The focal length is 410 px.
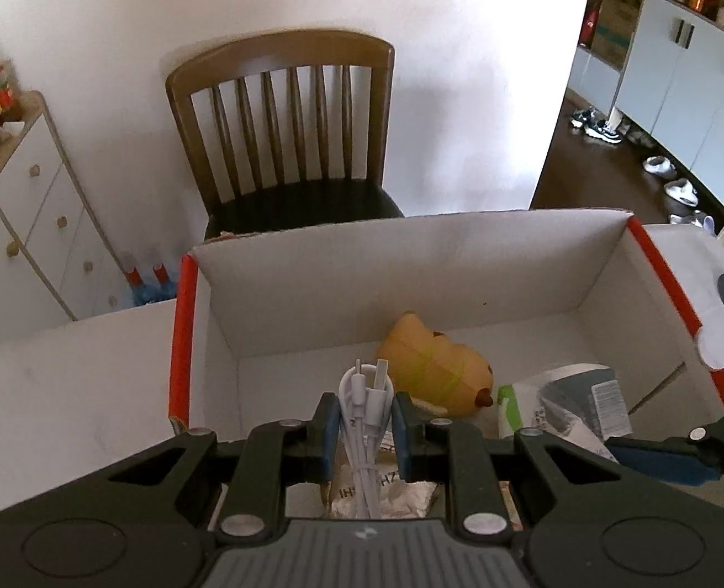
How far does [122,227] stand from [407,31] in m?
0.788

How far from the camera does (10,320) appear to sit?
1.454 feet

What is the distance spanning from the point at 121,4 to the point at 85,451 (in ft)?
2.382

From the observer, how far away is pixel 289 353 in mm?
271

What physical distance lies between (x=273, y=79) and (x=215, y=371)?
0.687 meters

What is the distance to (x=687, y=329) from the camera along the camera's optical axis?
6.84 inches

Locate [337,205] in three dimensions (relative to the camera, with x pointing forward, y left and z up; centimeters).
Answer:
(85.2, 5.1, 18.7)

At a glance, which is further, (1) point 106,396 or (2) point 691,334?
(1) point 106,396

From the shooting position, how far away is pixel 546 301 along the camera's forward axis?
0.274 meters

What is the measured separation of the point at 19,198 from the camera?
1.626 ft

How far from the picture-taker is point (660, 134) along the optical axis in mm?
1623

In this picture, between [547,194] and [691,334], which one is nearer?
[691,334]

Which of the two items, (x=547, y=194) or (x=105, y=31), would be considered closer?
(x=105, y=31)

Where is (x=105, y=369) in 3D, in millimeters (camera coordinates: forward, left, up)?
(259, 191, -55)

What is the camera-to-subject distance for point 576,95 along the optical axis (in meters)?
2.142

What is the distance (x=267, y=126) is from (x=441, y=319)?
0.673 metres

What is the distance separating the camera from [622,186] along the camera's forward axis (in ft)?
5.430
